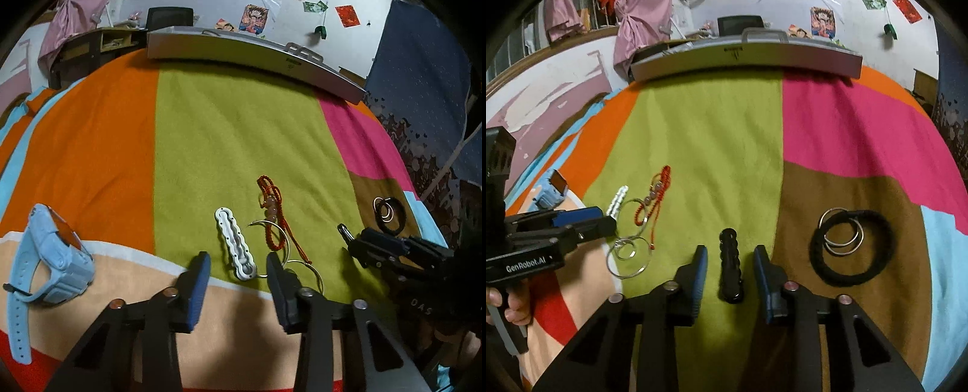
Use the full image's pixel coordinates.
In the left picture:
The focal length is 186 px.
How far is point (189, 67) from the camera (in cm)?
16.3
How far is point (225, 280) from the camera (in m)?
0.115
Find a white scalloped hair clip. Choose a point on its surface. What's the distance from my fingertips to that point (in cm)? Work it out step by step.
Where the fingertips would meet: at (238, 258), depth ≈ 13.1 cm
White scalloped hair clip: at (236, 246), depth ≈ 12.9 cm
Forward = object depth − fingertip depth = 12.9 − 13.1 = -0.2 cm
Right of the fingertips ≈ -0.1 cm
Down from the fingertips ≈ -0.9 cm
Total distance = √(forward² + right² + down²) = √((-0.2)² + (-0.1)² + (-0.9)²) = 0.9 cm
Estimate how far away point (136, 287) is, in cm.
8.5
